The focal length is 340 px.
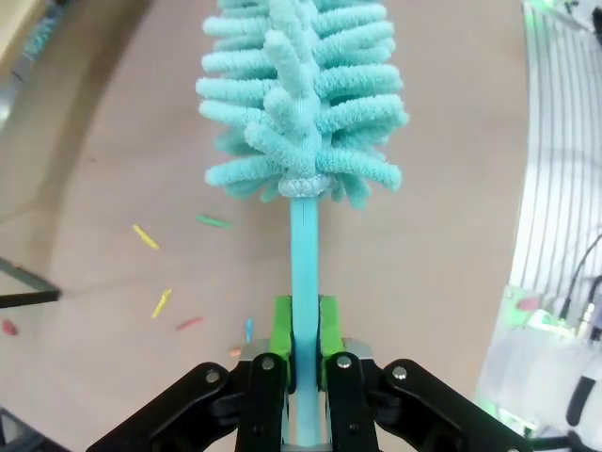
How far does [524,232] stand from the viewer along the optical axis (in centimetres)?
45.0

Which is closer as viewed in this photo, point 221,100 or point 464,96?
point 221,100

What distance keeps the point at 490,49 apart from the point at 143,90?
0.39m

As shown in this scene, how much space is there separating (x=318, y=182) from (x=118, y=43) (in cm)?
34.0

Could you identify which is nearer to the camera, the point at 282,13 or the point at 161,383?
the point at 282,13

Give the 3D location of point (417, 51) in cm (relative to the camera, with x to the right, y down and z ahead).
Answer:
(12.2, -19.1, 31.4)

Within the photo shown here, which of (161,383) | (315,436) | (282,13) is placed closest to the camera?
(282,13)

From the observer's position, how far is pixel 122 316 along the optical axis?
278mm

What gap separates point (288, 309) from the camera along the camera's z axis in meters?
0.13

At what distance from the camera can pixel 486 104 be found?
1.032 feet

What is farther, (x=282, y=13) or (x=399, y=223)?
(x=399, y=223)

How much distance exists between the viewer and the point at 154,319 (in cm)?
28.0

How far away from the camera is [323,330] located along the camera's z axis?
0.404 feet

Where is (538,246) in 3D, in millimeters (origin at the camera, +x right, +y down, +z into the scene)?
(372, 23, 449)

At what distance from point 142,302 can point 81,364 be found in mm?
102

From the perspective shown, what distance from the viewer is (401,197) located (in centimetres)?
30.1

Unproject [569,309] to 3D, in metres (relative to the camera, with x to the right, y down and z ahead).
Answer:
(0.415, 0.120, 0.405)

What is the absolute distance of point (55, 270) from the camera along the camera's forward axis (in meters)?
0.28

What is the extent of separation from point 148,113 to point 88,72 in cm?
10.4

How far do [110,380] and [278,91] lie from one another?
0.31 m

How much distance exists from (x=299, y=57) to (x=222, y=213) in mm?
210

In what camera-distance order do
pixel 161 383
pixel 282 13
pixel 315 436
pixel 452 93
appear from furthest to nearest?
pixel 452 93, pixel 161 383, pixel 315 436, pixel 282 13

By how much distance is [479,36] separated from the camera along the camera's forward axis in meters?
0.32
